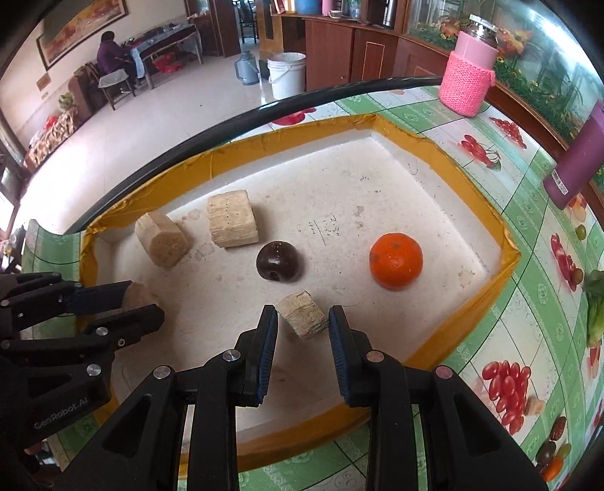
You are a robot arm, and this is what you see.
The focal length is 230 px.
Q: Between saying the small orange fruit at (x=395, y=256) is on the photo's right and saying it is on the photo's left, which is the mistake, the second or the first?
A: the second
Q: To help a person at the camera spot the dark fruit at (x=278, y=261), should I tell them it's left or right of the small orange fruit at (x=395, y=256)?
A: left
